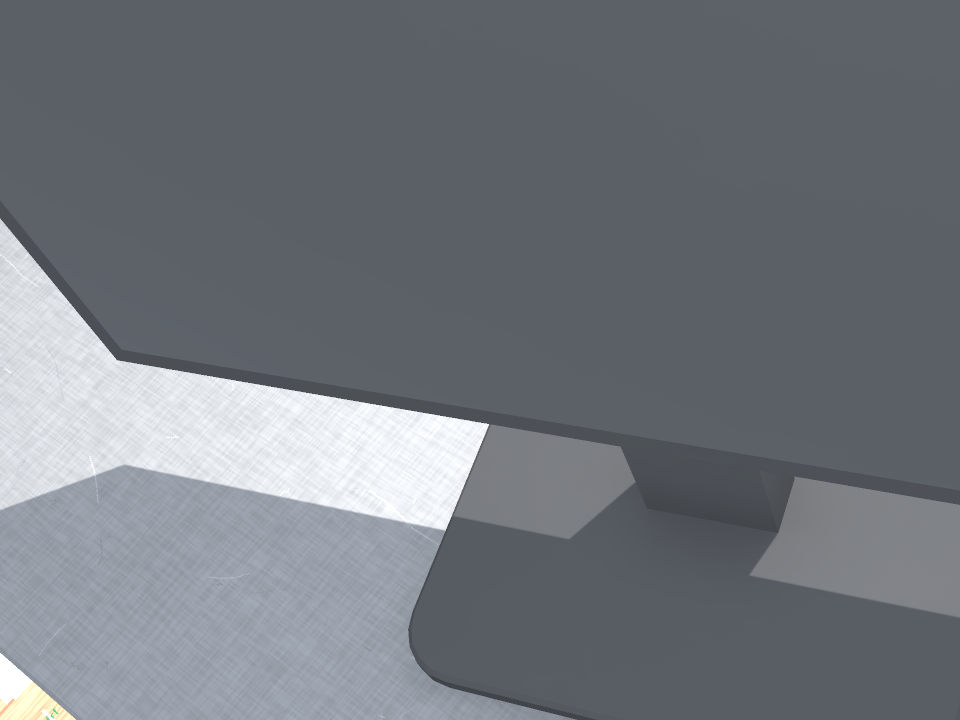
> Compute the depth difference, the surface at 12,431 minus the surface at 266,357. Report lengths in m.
0.157
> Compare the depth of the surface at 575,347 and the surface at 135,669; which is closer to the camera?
surface at 575,347
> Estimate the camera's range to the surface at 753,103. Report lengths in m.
0.417
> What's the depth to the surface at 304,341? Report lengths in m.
0.624
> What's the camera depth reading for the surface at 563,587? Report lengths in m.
0.655
